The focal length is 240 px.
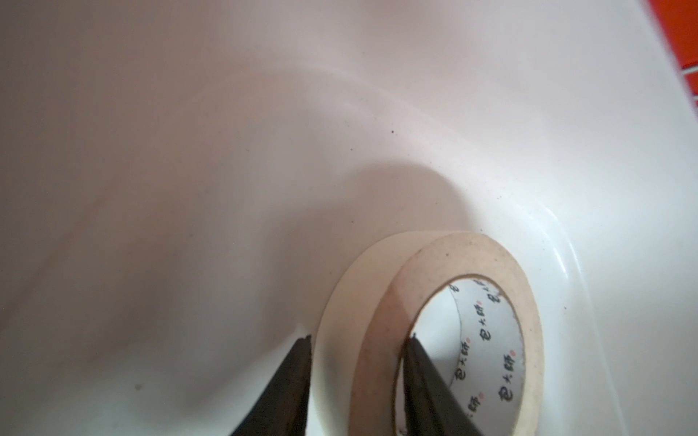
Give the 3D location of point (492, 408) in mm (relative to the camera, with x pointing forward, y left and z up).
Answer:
(115, -66, -87)

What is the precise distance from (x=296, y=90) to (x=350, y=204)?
0.175 ft

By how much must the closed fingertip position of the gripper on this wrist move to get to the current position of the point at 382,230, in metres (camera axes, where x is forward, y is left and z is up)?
(0.032, -0.016, 0.041)

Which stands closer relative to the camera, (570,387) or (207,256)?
(207,256)

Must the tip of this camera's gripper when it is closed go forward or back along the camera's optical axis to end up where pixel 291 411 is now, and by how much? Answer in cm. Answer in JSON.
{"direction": "back", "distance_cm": 2.4}

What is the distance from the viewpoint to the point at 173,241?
8.6 cm

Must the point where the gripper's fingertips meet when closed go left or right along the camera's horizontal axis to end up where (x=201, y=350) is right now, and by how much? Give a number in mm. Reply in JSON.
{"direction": "left", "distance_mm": 55}

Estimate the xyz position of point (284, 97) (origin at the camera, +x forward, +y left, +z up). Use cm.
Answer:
(10.5, 2.9, 4.6)

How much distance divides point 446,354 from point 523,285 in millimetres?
53

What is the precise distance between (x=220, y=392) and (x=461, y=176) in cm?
15.1

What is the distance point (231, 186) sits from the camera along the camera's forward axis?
0.318ft

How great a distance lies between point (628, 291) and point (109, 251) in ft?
0.97

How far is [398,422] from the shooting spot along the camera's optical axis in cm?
8.3

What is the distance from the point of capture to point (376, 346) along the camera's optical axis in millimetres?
78

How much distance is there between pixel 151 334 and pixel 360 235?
86 millimetres

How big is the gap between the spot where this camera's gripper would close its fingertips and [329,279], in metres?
0.03

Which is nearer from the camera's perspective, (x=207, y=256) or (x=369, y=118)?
(x=207, y=256)

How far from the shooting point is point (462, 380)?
12.9cm

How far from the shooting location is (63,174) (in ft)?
0.25

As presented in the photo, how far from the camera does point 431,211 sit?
141 mm

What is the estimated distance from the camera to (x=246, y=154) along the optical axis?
0.10m

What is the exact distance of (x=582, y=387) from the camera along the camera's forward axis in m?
0.19

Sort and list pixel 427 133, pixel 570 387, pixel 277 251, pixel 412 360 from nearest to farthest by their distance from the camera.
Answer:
1. pixel 412 360
2. pixel 277 251
3. pixel 427 133
4. pixel 570 387

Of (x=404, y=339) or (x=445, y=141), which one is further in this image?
(x=445, y=141)

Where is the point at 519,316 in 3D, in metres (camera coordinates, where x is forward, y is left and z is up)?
(0.113, -0.077, -0.046)

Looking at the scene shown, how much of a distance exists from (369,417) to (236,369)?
0.176ft

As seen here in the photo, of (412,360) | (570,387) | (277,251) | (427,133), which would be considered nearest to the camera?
(412,360)
